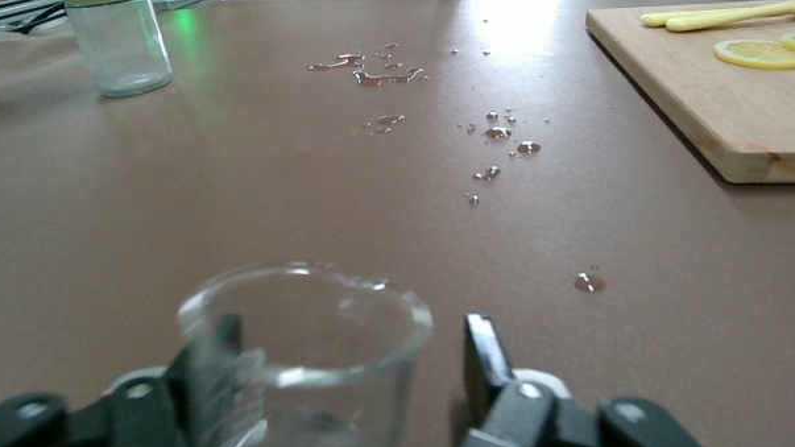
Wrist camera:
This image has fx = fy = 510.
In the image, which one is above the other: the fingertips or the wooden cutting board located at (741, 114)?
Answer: the wooden cutting board located at (741, 114)
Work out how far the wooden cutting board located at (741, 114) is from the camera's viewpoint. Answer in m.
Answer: 0.268
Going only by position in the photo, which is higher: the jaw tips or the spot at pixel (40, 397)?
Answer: the jaw tips
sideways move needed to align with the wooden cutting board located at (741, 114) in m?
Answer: 0.199 right
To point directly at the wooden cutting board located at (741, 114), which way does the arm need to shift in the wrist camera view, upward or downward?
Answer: up
